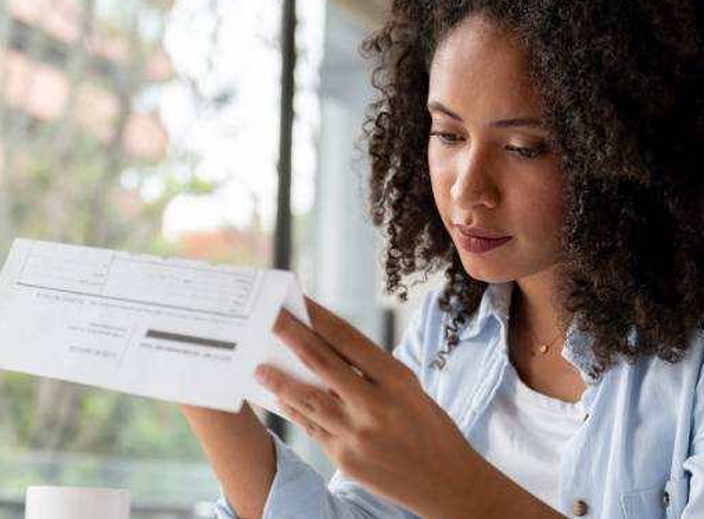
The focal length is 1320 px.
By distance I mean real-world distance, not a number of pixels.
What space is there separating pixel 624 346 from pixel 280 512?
1.26ft

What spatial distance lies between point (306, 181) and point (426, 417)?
378cm

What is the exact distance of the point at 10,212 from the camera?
18.6 feet

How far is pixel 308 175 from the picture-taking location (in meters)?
4.67

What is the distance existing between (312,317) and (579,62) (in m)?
0.53

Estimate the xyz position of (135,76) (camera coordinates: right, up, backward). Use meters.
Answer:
(-0.95, 0.80, -5.78)

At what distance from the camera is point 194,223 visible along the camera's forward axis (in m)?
5.72

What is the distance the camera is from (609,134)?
131 cm

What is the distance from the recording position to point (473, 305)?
64.3 inches

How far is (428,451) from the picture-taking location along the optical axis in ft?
3.06

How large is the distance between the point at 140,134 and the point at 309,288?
1.54 meters

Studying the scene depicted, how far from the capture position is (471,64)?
4.58 ft

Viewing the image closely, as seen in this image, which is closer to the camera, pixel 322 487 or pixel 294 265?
pixel 322 487

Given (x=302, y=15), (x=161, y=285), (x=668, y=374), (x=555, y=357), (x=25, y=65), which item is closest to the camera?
(x=161, y=285)

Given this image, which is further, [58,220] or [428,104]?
[58,220]

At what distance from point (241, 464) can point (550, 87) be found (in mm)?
494

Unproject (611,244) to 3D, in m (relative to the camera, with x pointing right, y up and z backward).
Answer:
(0.27, 0.02, -1.36)

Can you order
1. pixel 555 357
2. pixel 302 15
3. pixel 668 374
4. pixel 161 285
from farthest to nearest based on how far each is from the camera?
pixel 302 15, pixel 555 357, pixel 668 374, pixel 161 285

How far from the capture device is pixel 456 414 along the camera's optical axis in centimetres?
155

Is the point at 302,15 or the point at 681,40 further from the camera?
the point at 302,15

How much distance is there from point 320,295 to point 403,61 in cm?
283

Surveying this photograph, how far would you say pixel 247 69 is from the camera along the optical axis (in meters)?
5.64

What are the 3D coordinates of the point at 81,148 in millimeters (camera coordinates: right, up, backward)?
(-1178, 482, -5749)
